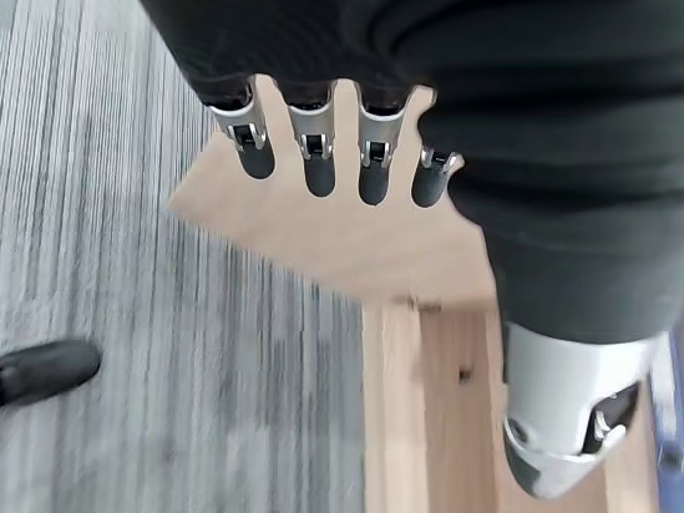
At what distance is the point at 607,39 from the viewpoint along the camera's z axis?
46 millimetres

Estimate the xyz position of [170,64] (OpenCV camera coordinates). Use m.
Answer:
(-0.274, -0.305, 0.659)

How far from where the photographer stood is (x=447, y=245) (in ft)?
1.46

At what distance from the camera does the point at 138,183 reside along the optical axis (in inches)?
23.35

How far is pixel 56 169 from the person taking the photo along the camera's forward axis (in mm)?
538

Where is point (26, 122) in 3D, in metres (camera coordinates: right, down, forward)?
(-0.411, -0.173, 0.531)

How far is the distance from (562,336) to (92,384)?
23.24 inches

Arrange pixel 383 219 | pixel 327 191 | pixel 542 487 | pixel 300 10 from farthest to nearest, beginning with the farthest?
1. pixel 383 219
2. pixel 327 191
3. pixel 542 487
4. pixel 300 10

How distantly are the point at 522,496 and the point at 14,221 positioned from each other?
3.277 feet

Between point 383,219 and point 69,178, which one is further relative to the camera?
point 69,178

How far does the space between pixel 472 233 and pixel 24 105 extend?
59.3cm

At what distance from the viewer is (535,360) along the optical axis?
0.07 metres

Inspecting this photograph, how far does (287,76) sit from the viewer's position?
0.08 metres

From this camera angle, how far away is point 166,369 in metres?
0.56

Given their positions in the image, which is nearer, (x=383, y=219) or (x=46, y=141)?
(x=383, y=219)

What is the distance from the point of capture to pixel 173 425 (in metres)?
0.55

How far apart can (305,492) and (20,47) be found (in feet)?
2.57

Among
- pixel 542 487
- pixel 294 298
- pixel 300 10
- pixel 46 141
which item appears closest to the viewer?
pixel 300 10

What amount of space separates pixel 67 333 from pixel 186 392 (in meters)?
0.17

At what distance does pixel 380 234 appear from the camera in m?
0.46

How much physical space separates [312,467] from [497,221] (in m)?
0.71

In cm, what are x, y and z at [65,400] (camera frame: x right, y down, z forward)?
(-35.0, 18.3, 48.3)

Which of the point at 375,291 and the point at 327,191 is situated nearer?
the point at 327,191
